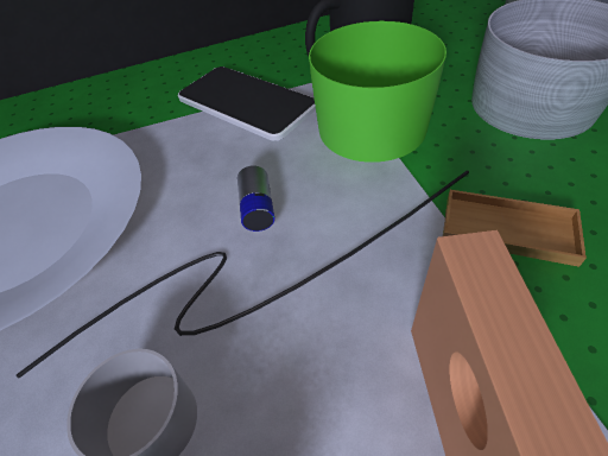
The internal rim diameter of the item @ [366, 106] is 10.9 cm.
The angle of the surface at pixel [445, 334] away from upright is 0°.
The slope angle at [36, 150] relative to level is 21°.
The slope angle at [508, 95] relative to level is 88°.
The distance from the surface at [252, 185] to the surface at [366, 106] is 10.8 cm.
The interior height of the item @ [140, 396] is 3.4 cm.
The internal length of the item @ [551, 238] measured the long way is 8.5 cm.
